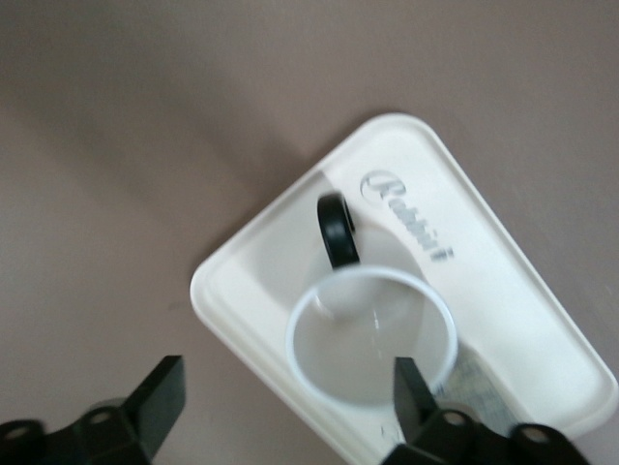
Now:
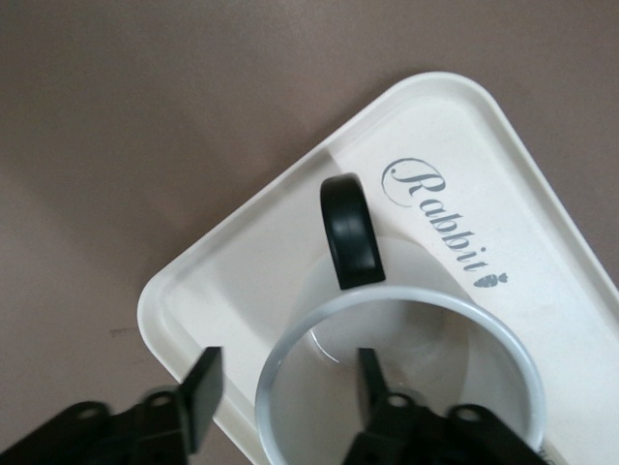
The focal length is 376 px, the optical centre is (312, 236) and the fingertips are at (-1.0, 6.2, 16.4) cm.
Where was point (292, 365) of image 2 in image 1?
[305, 322]
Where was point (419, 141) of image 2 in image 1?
[386, 160]
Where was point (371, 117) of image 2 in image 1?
[350, 145]
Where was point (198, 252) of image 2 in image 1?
[231, 246]
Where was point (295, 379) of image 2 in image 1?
[306, 330]
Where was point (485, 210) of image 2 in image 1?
[435, 206]
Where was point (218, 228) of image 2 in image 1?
[245, 229]
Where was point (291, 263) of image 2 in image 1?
[299, 249]
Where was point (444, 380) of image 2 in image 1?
[407, 328]
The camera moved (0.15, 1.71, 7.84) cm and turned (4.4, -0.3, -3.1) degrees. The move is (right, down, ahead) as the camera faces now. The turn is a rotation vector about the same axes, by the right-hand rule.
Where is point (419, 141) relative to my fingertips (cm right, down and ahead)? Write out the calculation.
Match in image 1: (386, 160)
Lens distortion: small
Corrected for the turn = (386, 160) rotated by (-4.4, 0.3, 3.1) degrees = (390, 194)
Parallax in y = 194 - 141 = 53 px
Pixels from centre = 194 - 236 = -42 px
Depth = (focal length * move down - pixels from centre * move ahead) / parallax = (376 * 1.71 - (-42) * 7.84) / 53 = (642.96 - (-329.28)) / 53 = 972.24 / 53 = 18.3 cm
Right of the camera = (x - centre x) * depth / focal length = (419 - 312) * 18.3 / 376 = 5.2 cm
Down from the camera = (y - centre y) * depth / focal length = (141 - 236) * 18.3 / 376 = -4.6 cm
From the fingertips = (right, down, depth) - fingertips = (5.2, -4.6, 18.3) - (-1.0, 6.2, 16.4) = (6.2, -10.8, 1.9) cm
Between the fingers? no
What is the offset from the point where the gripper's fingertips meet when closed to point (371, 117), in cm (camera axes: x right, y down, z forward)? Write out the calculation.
Match in image 1: (350, 145)
Lens distortion: small
Corrected for the turn = (350, 145) rotated by (-4.4, 0.3, 3.1) degrees = (355, 177)
Parallax in y = 177 - 117 = 60 px
Pixels from centre = 177 - 236 = -59 px
Depth = (focal length * move down - pixels from centre * move ahead) / parallax = (376 * 1.71 - (-59) * 7.84) / 60 = (642.96 - (-462.56)) / 60 = 1105.52 / 60 = 18.4 cm
Right of the camera = (x - centre x) * depth / focal length = (371 - 312) * 18.4 / 376 = 2.9 cm
Down from the camera = (y - centre y) * depth / focal length = (117 - 236) * 18.4 / 376 = -5.8 cm
From the fingertips = (right, down, depth) - fingertips = (2.9, -5.8, 18.4) - (-1.0, 6.2, 16.4) = (3.9, -12.0, 2.0) cm
Between the fingers? no
